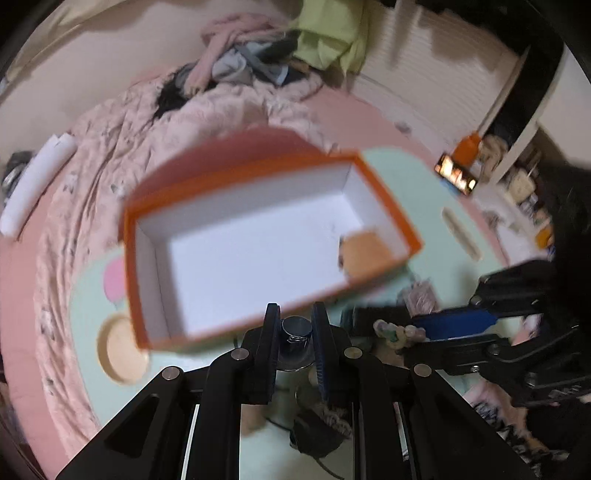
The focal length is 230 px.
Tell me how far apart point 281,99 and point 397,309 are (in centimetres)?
61.6

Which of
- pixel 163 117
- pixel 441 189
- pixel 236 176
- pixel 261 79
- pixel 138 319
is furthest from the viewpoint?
pixel 261 79

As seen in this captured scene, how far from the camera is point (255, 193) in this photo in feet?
0.741

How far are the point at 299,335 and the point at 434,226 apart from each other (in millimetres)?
250

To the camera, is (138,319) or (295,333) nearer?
(295,333)

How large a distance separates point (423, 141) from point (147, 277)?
38.03 inches

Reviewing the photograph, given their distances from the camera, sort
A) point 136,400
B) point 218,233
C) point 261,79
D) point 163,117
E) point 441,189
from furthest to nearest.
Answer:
point 261,79, point 163,117, point 441,189, point 218,233, point 136,400

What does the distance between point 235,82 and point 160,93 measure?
12.26 inches

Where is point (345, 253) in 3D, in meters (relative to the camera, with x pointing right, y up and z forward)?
(0.049, -0.004, 0.220)

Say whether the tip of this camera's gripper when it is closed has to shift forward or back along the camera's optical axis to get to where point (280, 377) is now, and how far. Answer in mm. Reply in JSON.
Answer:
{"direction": "forward", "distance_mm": 48}

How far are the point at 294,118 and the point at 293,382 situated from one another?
54.6 cm

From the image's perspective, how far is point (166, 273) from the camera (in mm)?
208

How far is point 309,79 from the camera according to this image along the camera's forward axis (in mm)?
758

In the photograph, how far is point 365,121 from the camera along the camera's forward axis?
2.306 ft

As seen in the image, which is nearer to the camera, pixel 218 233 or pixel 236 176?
pixel 236 176

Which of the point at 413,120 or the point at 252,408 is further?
the point at 413,120

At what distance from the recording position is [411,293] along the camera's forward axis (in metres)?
0.203

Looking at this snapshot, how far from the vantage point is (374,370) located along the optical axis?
0.063 m

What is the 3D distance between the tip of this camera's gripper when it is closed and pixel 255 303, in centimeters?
8.5

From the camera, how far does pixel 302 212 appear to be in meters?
0.257

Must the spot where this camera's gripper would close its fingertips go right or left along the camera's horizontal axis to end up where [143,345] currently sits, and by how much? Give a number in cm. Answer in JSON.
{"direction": "left", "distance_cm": 10.2}

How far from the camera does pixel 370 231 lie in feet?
0.759

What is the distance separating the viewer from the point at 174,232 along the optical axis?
216 millimetres

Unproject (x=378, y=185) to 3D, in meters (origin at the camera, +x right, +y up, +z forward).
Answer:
(0.086, 0.065, 0.219)

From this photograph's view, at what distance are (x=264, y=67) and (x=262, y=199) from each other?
2.402ft

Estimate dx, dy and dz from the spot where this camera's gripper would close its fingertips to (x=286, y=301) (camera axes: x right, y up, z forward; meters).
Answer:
(-0.009, -0.015, 0.078)

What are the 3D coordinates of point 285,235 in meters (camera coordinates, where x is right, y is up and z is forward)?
(-0.011, 0.014, 0.242)
